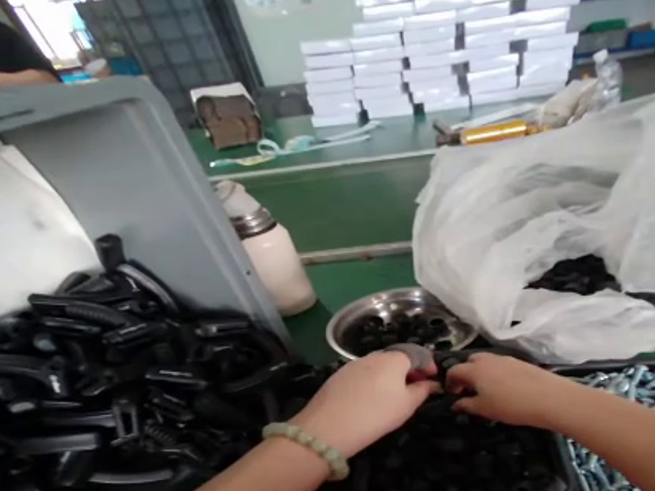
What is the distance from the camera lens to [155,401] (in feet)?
1.328

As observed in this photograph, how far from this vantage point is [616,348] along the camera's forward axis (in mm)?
390

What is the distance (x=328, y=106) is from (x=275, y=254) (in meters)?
1.599

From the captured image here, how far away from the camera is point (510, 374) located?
1.105ft

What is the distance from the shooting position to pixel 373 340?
0.619 metres

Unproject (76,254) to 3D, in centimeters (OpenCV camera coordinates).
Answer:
(-27.1, 2.1, 59.3)

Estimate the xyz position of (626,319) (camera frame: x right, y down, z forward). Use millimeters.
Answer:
(266, 82, 398)

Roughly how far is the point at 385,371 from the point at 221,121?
6.123 ft

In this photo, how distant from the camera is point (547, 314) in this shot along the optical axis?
414 millimetres

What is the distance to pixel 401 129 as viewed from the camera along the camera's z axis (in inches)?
84.22

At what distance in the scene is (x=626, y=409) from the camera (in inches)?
10.15

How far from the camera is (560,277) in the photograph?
588mm

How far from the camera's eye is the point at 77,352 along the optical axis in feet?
1.499

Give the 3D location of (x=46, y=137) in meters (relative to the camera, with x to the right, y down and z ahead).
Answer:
(-0.247, -0.115, 0.530)
